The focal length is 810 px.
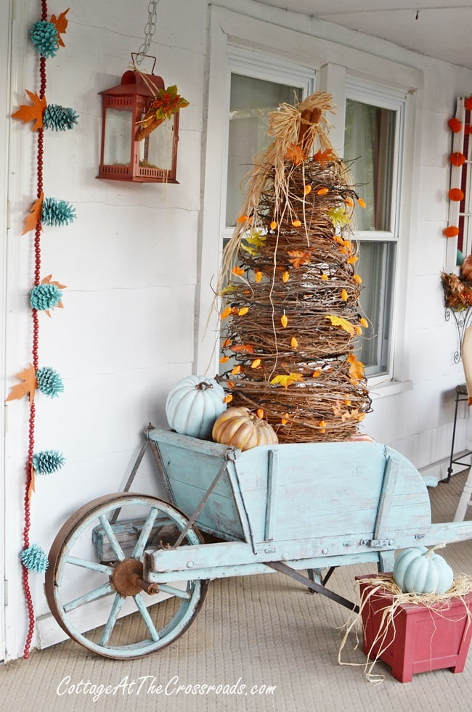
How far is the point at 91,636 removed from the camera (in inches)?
109

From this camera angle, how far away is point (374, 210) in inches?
164

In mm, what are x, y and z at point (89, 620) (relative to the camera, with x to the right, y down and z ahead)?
(-505, 915, 2791)

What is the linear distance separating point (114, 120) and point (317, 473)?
1295 mm

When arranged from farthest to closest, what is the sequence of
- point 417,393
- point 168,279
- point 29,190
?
1. point 417,393
2. point 168,279
3. point 29,190

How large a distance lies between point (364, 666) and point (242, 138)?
205 centimetres

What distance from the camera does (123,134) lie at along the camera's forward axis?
2545 millimetres

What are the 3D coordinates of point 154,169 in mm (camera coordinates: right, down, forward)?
(-262, -599, 2592)

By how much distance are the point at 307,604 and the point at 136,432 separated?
3.12 ft

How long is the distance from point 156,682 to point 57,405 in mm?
923

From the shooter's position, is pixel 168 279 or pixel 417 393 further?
pixel 417 393

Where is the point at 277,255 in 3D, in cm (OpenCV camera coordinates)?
(14, -34, 270)

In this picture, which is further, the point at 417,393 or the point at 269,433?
the point at 417,393

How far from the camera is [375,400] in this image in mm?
4105

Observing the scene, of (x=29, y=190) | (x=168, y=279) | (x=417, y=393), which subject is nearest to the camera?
(x=29, y=190)

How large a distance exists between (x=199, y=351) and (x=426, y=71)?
7.22ft

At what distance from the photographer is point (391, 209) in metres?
4.25

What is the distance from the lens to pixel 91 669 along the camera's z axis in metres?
2.56

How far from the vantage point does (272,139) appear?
11.2 ft

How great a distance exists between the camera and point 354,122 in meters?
3.96

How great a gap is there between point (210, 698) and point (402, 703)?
1.92ft

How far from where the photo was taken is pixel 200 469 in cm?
266

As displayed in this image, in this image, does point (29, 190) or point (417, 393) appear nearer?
point (29, 190)
